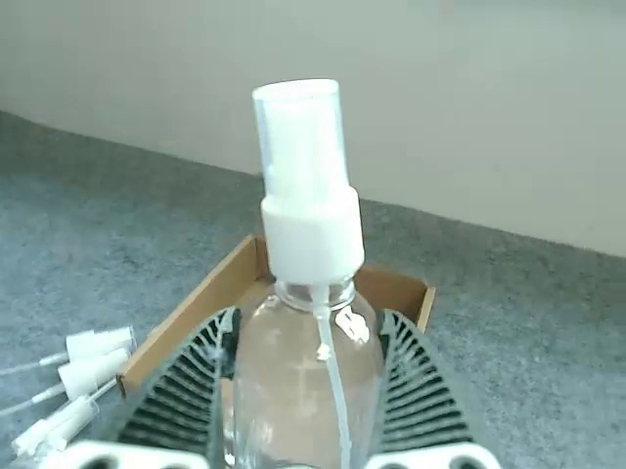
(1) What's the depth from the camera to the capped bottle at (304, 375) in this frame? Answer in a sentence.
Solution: In this image, the depth of the capped bottle at (304, 375) is roughly 10.6 centimetres.
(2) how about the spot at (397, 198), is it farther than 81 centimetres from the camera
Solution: Nope.
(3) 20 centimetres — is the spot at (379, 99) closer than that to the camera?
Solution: Nope.
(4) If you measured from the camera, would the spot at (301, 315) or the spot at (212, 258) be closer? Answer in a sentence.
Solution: Looking at the spot at (301, 315) and the spot at (212, 258), what sits nearer the lens is the spot at (301, 315).
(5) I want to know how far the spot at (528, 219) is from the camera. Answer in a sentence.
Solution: In this image, the depth of the spot at (528, 219) is roughly 44.6 centimetres.
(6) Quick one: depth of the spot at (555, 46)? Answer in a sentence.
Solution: As far as I can tell, the spot at (555, 46) is 36.1 centimetres from the camera.
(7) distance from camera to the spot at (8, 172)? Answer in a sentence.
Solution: The camera is separated from the spot at (8, 172) by 50.8 centimetres.
